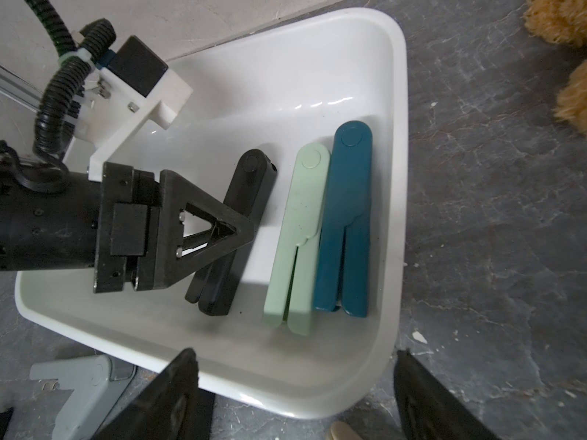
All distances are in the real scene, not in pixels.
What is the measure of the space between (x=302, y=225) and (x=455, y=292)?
0.115 m

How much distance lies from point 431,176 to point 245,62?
18.6 cm

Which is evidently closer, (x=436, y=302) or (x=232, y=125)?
(x=436, y=302)

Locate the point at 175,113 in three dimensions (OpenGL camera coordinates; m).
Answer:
(-0.080, 0.067, -0.169)

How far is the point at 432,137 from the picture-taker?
20.4cm

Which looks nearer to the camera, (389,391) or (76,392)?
(389,391)

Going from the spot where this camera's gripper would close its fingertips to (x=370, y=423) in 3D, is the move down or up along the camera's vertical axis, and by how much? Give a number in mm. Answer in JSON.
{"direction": "down", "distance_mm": 75}

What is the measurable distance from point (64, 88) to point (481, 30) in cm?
31.1

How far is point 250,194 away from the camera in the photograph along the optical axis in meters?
0.213

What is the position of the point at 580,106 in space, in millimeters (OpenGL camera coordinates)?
(145, 53, -121)

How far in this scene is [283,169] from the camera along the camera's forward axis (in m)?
0.245

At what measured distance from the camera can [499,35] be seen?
0.679ft

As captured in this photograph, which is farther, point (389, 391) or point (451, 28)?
point (451, 28)

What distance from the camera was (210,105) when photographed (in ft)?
0.884

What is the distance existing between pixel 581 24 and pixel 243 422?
36.2 centimetres

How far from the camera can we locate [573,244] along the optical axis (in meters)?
0.150

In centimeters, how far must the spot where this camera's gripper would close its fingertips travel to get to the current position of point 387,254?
6.2

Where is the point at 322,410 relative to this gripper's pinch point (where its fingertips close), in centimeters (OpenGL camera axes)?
(1.1, -3.1, -1.8)

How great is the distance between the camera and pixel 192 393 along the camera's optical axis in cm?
9.1

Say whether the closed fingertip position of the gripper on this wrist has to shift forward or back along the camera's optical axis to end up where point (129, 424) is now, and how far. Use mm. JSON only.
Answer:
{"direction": "back", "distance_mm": 33}

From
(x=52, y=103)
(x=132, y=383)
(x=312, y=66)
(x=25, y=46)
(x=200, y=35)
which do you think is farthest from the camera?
(x=25, y=46)

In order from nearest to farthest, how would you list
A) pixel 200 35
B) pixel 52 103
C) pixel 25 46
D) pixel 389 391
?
pixel 52 103, pixel 389 391, pixel 200 35, pixel 25 46

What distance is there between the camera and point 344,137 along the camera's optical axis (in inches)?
7.79

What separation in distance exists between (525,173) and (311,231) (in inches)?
6.14

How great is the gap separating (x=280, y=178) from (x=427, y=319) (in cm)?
16.6

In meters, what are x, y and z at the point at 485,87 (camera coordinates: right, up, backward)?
(0.157, 0.101, -0.199)

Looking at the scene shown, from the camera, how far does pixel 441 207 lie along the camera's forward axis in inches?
7.29
